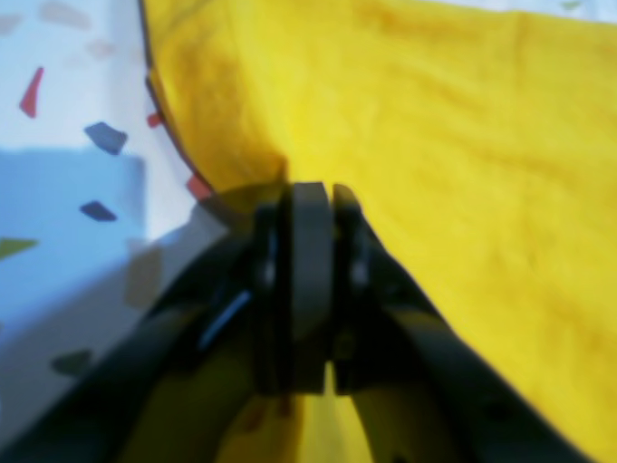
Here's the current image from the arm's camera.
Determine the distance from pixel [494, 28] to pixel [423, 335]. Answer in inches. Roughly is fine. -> Approximately 5 inches
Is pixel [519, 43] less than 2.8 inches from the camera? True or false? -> False
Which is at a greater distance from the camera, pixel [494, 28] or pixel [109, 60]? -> Pixel [494, 28]
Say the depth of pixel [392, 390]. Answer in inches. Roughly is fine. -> Approximately 3 inches
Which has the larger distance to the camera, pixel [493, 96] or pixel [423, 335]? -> Pixel [493, 96]
